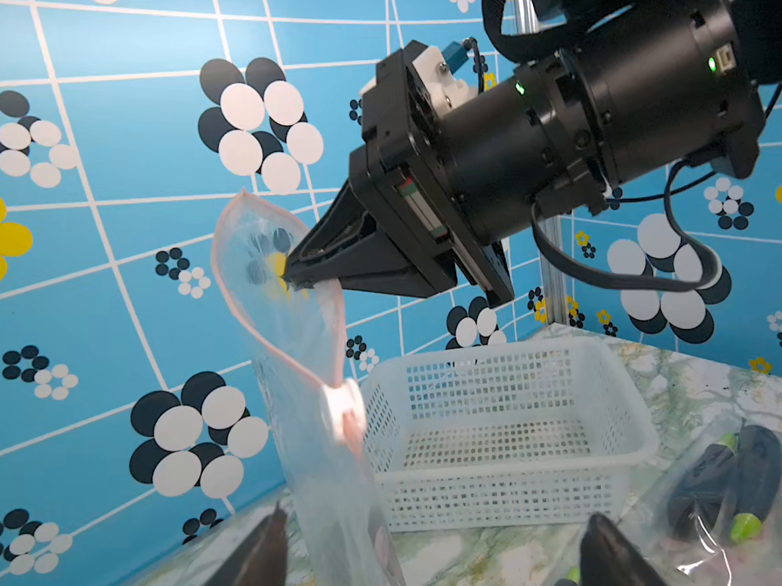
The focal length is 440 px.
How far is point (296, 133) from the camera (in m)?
0.64
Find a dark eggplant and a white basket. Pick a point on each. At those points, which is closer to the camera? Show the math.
Dark eggplant: at (698, 495), depth ≈ 45.9 cm
White basket: at (508, 435), depth ≈ 65.5 cm
Compare the depths: 45.9 < 65.5
Closer: dark eggplant
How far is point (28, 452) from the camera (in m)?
0.49
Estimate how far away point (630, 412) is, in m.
0.50
